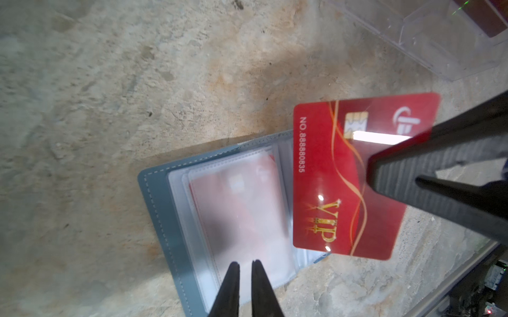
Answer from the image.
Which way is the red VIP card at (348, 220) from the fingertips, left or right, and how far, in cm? 5.8cm to the right
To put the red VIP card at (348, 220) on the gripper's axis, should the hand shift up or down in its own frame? up
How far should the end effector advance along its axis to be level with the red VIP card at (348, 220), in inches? 0.5in
